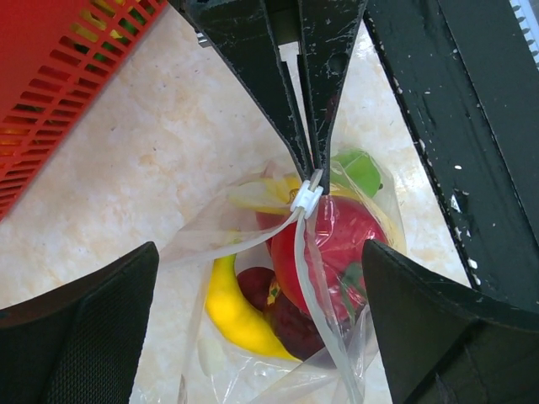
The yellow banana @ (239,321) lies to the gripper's left.
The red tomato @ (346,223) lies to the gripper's right.
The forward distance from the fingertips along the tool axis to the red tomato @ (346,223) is 5 centimeters.
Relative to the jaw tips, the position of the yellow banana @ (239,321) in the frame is lower.
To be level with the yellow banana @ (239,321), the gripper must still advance 3 centimeters.
